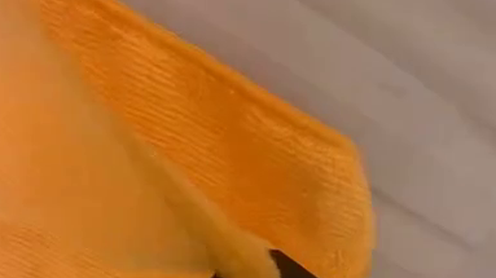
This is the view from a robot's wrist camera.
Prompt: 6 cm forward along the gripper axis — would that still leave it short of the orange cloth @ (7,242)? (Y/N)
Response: N

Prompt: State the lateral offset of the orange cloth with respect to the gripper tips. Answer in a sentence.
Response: The lateral move that lines the hand up with the orange cloth is 8.6 cm to the left.

